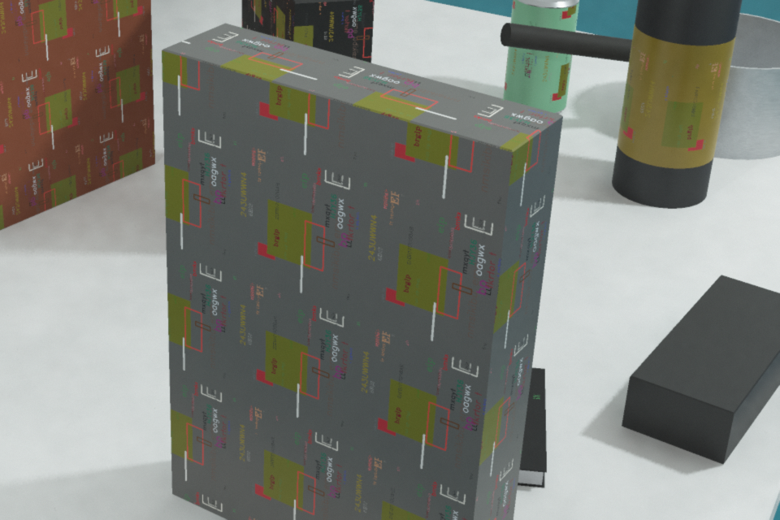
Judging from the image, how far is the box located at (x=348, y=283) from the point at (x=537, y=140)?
0.130 m
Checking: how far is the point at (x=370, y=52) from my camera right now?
1.085 m
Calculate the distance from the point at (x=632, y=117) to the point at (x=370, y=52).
0.286 m
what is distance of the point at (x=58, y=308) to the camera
1.060 m
